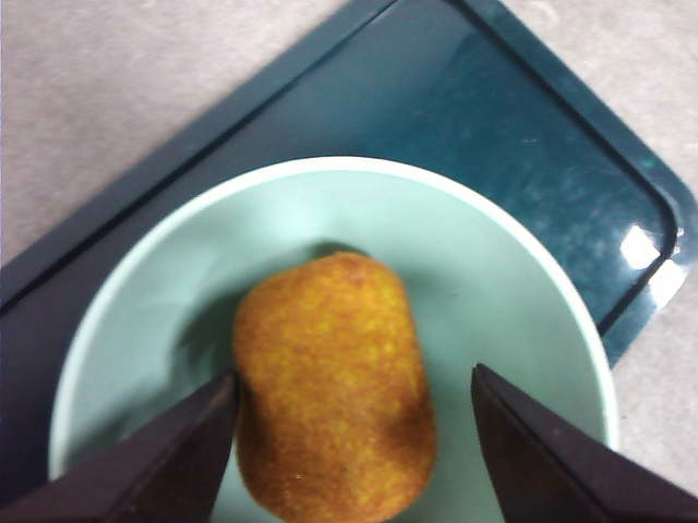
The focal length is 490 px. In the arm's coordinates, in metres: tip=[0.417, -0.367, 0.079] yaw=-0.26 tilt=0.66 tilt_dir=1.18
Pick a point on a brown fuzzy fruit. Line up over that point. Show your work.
Brown fuzzy fruit: pixel (333, 381)
Going straight down, the gripper lands at: (361, 381)
Offset right in the picture: about -0.008 m
Offset up in the picture: about -0.001 m
Picture right, in the arm's axes = (cos(yaw), sin(yaw)) = (cos(-0.26), sin(-0.26)) = (0.966, -0.257)
Picture up, in the arm's axes = (-sin(yaw), cos(yaw)) = (0.257, 0.966)
Move = offset right * picture right + offset up * picture up = -0.008 * (0.966, -0.257) + (-0.001) * (0.257, 0.966) = (-0.008, 0.001) m
Goal = tip + move = (0.417, -0.367) + (-0.008, 0.001) = (0.409, -0.366) m
Distance to move = sqrt((-0.008)^2 + 0.001^2) = 0.008 m
Already lined up (within 0.02 m)? 0.008 < 0.02, so yes
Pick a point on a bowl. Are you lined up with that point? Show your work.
Bowl: pixel (360, 166)
Going straight down, the gripper lands at: (361, 381)
Offset right in the picture: about -0.002 m
Offset up in the picture: about 0.052 m
Picture right, in the arm's axes = (cos(yaw), sin(yaw)) = (cos(-0.26), sin(-0.26)) = (0.966, -0.257)
Picture up, in the arm's axes = (-sin(yaw), cos(yaw)) = (0.257, 0.966)
Move = offset right * picture right + offset up * picture up = -0.002 * (0.966, -0.257) + 0.052 * (0.257, 0.966) = (0.011, 0.051) m
Goal = tip + move = (0.417, -0.367) + (0.011, 0.051) = (0.428, -0.316) m
Distance to move = sqrt(0.011^2 + 0.051^2) = 0.052 m
Lined up (within 0.02 m)? 0.052 >= 0.02, so no
